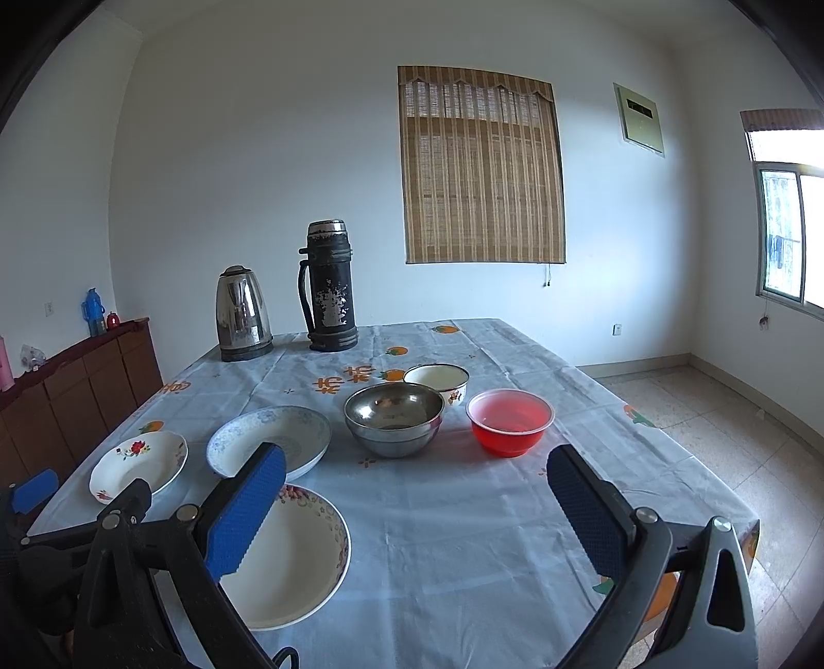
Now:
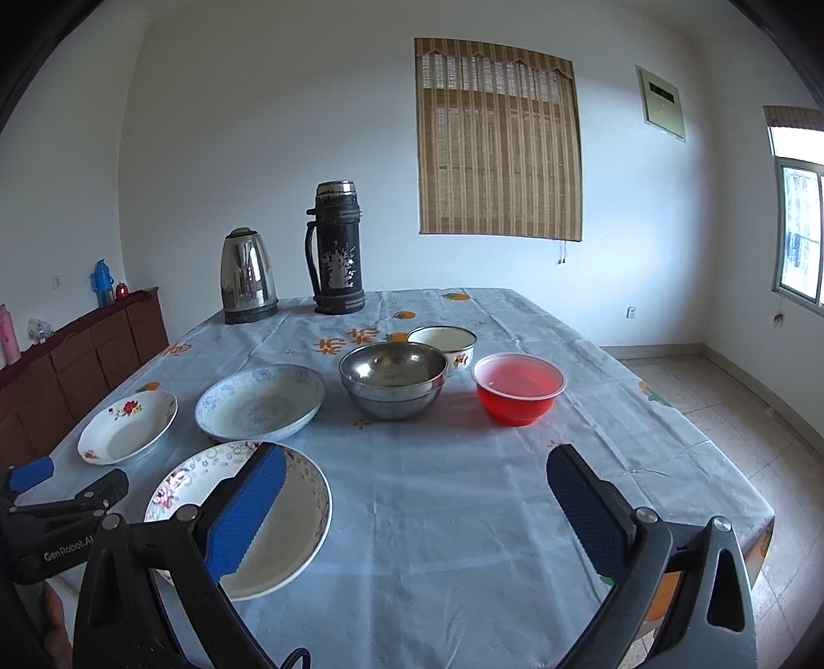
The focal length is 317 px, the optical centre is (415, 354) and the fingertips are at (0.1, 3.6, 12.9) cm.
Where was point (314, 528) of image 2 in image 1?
[335, 560]
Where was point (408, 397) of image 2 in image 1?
[410, 437]
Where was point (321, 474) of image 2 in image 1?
[337, 512]
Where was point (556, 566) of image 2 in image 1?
[555, 582]
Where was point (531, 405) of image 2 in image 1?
[523, 439]
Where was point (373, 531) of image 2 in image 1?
[387, 560]
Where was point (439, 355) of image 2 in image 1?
[435, 395]
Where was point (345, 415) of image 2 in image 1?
[351, 454]
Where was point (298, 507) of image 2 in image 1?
[318, 542]
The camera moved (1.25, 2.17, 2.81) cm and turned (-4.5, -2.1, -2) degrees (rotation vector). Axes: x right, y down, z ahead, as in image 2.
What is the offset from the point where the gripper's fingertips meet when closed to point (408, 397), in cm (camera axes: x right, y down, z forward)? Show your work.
In image 1: (410, 437)
Lens distortion: too large to triangulate
Depth by eye ≈ 32.8 cm
Right of the camera = (x - centre x) * depth / focal length = (408 - 415) * 32.8 / 317 = -0.7 cm
Down from the camera = (y - centre y) * depth / focal length = (397 - 354) * 32.8 / 317 = 4.4 cm
From the fingertips = (right, down, depth) - fingertips = (-0.7, 4.4, 32.8) - (0.1, 3.6, 12.9) = (-0.8, 0.8, 19.9) cm
Between the fingers? no
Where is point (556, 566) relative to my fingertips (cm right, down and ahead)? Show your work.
In image 1: (555, 582)
Lens distortion: too large to triangulate
Depth by eye ≈ 18.1 cm
Right of the camera ≈ 10.7 cm
Down from the camera ≈ 16.1 cm
From the fingertips = (right, down, depth) - fingertips = (10.7, 16.1, 18.1) - (0.1, 3.6, 12.9) = (10.6, 12.5, 5.2) cm
Between the fingers? no
